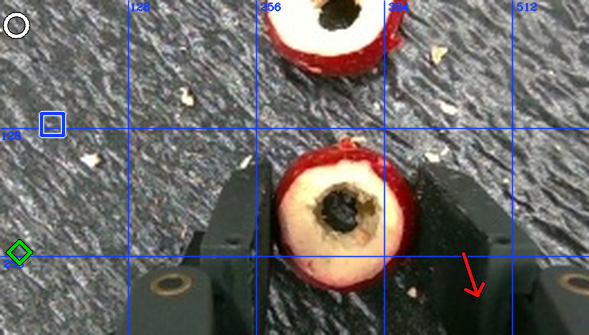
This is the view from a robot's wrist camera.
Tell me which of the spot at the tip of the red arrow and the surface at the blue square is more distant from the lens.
surface at the blue square
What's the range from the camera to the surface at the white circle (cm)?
12.4
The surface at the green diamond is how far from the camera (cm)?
12.2
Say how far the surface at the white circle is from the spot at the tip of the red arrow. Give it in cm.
12.3
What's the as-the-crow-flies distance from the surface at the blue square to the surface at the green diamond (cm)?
3.3
